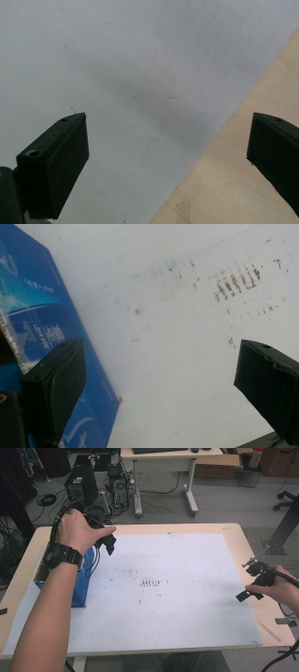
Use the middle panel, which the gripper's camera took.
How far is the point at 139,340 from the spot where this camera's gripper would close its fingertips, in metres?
0.18

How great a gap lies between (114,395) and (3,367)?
0.538 ft

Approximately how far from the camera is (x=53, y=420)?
0.07 meters

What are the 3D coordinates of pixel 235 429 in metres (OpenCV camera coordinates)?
(0.133, 0.147, 0.321)

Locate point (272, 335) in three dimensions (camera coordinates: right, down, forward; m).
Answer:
(0.182, -0.001, 0.308)

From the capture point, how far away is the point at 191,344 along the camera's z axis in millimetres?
302

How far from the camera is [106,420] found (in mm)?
224

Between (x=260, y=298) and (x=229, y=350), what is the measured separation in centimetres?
8.8

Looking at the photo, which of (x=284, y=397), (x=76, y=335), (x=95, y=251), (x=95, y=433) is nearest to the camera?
(x=284, y=397)

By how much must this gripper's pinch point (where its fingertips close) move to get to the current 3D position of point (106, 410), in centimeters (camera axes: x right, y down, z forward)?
(-5.6, 8.1, 12.1)

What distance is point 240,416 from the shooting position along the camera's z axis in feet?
1.05

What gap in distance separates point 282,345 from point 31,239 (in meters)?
0.37

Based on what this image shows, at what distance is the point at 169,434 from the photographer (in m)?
0.32

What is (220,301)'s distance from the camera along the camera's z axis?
0.30 m

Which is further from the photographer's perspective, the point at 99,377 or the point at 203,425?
the point at 203,425

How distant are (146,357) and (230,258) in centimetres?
18.7

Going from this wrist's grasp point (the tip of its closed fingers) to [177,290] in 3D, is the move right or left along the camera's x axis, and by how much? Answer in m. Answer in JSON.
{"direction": "right", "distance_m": 0.035}

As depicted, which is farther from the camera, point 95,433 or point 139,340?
point 139,340

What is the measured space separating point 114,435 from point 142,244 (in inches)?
11.26

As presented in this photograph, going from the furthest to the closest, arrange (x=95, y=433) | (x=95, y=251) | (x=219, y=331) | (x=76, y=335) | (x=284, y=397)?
(x=219, y=331), (x=95, y=251), (x=76, y=335), (x=95, y=433), (x=284, y=397)

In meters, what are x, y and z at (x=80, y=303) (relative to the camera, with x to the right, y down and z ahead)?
(-0.098, -0.046, 0.285)

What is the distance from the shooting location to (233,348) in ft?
1.00

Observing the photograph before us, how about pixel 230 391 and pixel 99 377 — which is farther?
pixel 230 391

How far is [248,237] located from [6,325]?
31.3 centimetres

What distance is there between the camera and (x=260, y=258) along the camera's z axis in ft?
0.97

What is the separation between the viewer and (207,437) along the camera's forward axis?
0.32 meters

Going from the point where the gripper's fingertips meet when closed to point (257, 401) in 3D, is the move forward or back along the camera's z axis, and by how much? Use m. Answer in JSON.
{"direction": "back", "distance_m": 0.027}
